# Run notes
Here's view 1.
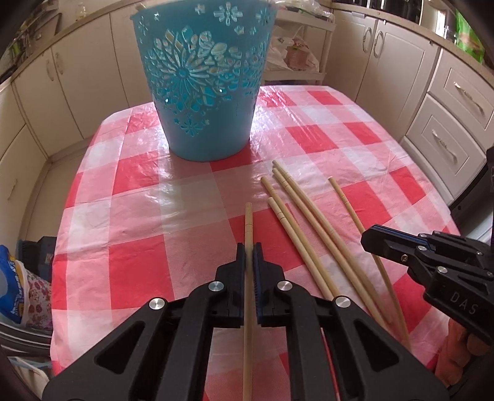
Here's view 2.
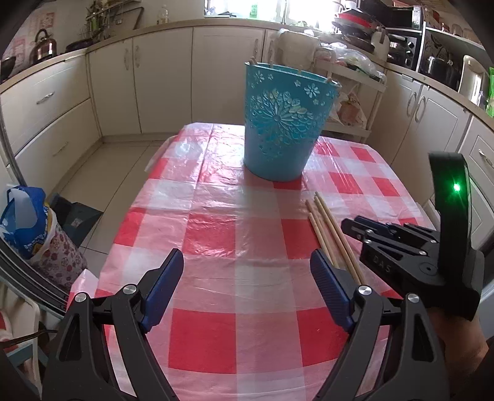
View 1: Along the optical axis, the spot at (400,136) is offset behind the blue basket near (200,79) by 44.7 cm.
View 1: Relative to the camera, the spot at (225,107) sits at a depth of 14.6 cm.
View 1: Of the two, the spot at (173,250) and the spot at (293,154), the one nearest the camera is the spot at (173,250).
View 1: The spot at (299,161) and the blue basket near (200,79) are 13.5 cm apart.
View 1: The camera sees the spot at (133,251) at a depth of 13.2 cm.
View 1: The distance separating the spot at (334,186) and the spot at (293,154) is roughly 5.9 cm.
